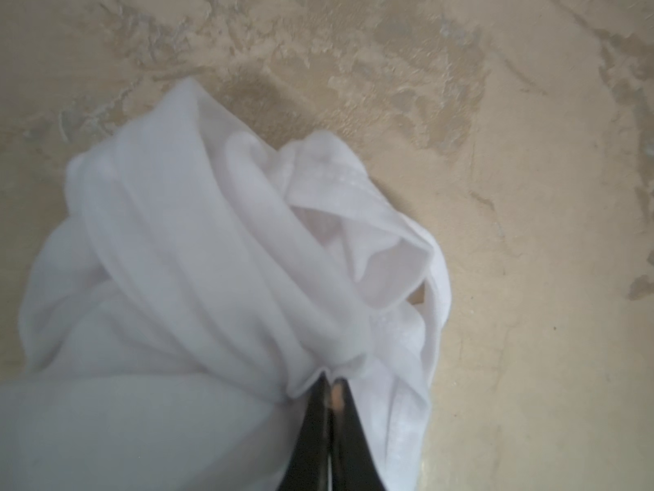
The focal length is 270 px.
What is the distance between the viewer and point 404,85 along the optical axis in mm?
151

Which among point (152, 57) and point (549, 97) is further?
point (549, 97)

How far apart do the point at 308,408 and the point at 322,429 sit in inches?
0.42

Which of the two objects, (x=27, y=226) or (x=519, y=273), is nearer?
(x=27, y=226)

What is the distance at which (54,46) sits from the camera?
120 mm

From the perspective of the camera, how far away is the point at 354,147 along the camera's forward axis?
14.5 centimetres

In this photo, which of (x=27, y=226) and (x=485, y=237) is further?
(x=485, y=237)

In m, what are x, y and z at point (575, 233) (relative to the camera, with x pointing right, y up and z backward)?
(0.158, 0.007, -0.172)

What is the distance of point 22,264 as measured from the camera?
0.12 m

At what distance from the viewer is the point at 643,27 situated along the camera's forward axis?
187 millimetres

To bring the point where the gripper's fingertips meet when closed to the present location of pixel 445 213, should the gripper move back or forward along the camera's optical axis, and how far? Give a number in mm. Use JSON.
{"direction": "forward", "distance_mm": 59}

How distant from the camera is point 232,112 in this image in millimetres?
133

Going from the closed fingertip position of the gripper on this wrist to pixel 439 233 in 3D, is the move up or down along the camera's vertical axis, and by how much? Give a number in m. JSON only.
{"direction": "up", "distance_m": 0.055}

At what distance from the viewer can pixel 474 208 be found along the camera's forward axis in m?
0.16

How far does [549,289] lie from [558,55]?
14.1 centimetres

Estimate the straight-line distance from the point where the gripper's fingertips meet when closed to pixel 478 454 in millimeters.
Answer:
120

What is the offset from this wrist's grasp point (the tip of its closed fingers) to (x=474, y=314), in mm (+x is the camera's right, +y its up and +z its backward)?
(84, 12, -61)

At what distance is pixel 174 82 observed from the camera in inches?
5.07

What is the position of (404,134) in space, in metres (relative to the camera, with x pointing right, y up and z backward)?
(0.043, 0.058, -0.150)

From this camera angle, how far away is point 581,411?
17.0 centimetres

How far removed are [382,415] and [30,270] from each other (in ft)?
0.51

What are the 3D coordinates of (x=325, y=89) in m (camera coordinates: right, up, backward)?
(-0.001, 0.077, -0.143)

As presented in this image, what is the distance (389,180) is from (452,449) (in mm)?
142

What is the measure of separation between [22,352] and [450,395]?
7.88 inches

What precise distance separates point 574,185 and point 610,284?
0.07m
